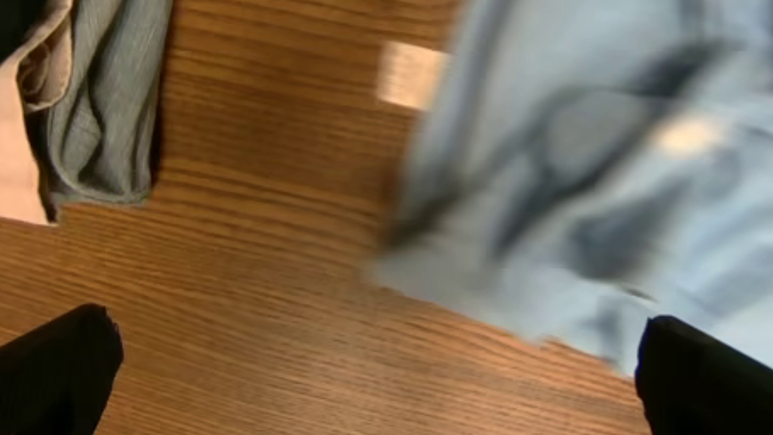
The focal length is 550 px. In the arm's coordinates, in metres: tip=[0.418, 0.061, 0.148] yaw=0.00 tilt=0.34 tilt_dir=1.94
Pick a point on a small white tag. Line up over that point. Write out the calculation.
Small white tag: at (411, 75)
Going straight down, the gripper lands at: (420, 167)
Offset right in the picture ≈ -0.004 m
Offset up in the picture ≈ 0.041 m
Picture right, in the arm's axes = (cos(yaw), sin(yaw)) = (cos(0.00), sin(0.00)) = (1.000, 0.000)
Picture up, in the arm's axes = (-sin(yaw), cos(yaw)) = (0.000, 1.000)
Move = offset right · picture right + offset up · picture up = -0.004 · (1.000, 0.000) + 0.041 · (0.000, 1.000) = (-0.004, 0.041) m
New position = tip + move = (0.418, 0.061) + (-0.004, 0.041) = (0.414, 0.102) m
Distance to move = √((-0.004)² + 0.041²) = 0.041 m
Lined up already (within 0.02 m)? 0.041 ≥ 0.02, so no
